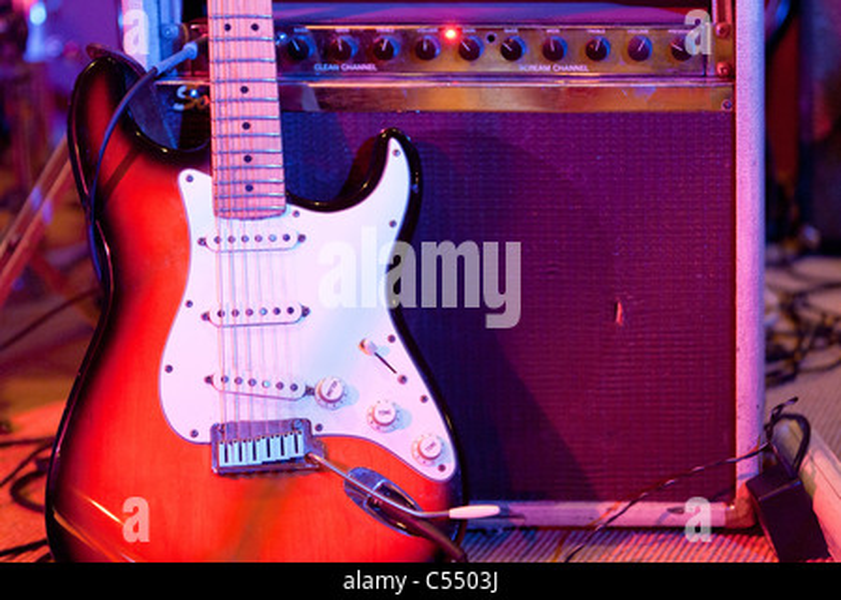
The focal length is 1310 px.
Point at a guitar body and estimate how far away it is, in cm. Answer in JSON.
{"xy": [238, 368], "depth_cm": 102.1}
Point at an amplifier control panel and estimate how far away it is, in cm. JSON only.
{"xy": [497, 49], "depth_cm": 109.9}
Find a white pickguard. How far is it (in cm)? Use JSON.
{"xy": [295, 327], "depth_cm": 102.7}
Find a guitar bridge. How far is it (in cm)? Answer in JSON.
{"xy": [263, 447], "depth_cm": 100.4}
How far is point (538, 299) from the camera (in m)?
1.14
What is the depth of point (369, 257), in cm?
103.5
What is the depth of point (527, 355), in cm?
114.5
